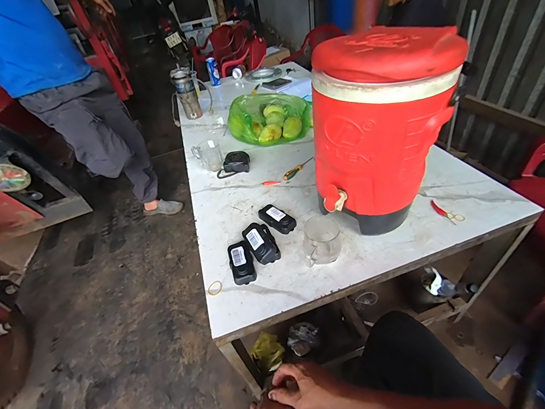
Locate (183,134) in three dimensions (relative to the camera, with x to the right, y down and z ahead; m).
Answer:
(-0.387, -0.306, 1.134)

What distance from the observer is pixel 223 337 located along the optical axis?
1.636ft

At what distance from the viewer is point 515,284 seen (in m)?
0.902

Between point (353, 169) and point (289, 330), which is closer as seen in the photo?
point (353, 169)

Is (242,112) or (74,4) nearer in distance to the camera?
(242,112)

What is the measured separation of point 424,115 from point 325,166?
198mm

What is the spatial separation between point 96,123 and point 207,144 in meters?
0.538

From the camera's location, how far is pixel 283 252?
2.000ft

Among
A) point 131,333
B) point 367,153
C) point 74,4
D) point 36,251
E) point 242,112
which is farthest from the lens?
point 36,251

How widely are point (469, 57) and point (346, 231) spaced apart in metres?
1.592

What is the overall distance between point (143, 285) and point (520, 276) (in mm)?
1533

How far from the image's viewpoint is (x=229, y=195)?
0.789 m

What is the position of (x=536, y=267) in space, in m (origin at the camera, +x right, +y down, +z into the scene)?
(0.822, 0.197, 0.810)

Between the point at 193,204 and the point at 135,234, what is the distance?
0.981m

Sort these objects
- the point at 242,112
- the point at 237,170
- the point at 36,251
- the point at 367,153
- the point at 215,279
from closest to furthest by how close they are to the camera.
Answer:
the point at 367,153, the point at 215,279, the point at 237,170, the point at 242,112, the point at 36,251

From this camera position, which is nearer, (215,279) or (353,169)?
(353,169)

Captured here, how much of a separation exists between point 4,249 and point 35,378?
2.843ft

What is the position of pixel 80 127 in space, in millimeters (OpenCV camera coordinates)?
(-759, -306, 1029)

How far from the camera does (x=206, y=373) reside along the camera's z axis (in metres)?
0.976

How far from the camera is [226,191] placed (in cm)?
80.6

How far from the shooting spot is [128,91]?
6.146 feet

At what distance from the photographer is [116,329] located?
1144 millimetres

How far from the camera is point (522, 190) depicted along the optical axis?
2.877 feet
